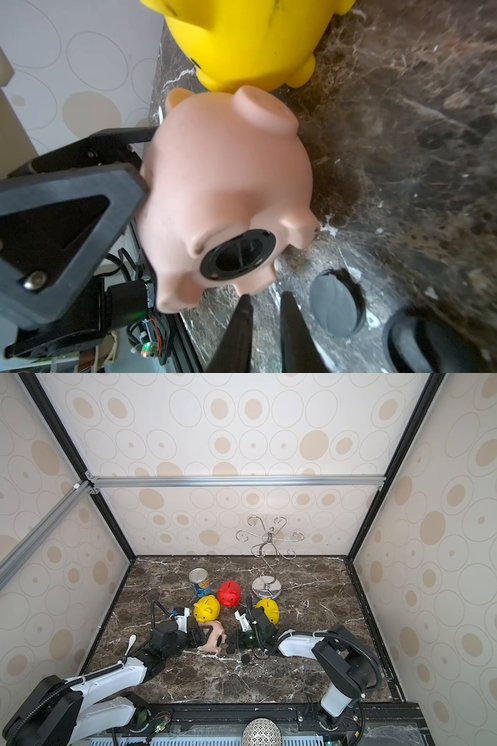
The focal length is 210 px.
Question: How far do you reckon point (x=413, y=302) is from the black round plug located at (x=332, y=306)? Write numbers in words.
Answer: Four centimetres

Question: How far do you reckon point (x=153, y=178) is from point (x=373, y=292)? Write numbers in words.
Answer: Thirteen centimetres

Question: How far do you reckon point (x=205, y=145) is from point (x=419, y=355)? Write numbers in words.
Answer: Fourteen centimetres

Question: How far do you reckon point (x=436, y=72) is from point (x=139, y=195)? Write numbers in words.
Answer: Fifteen centimetres

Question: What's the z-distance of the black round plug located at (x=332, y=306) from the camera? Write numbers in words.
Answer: Twelve centimetres

